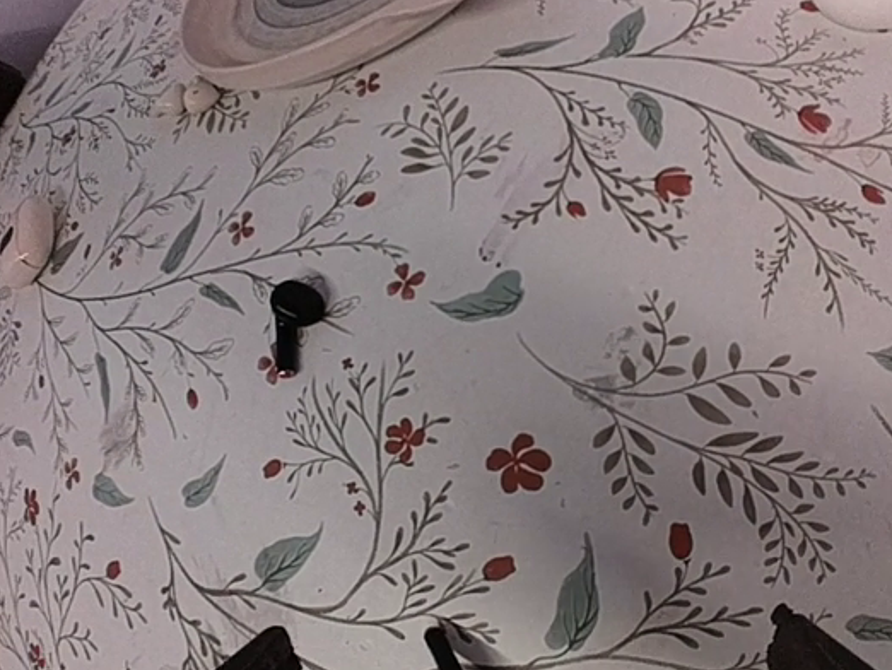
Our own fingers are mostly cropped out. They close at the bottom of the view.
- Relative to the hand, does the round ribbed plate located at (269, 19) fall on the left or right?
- Going by the photo, left.
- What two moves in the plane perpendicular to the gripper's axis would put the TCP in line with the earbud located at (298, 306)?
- To center the earbud located at (298, 306) on the tool axis, the gripper moves 3 inches to the left and 1 inch up.
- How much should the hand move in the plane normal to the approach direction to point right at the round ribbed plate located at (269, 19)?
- Move the gripper 5 inches to the left and 5 inches up.
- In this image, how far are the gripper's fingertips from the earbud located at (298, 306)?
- roughly 5 inches
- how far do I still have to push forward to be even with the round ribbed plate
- The round ribbed plate is 8 inches ahead.
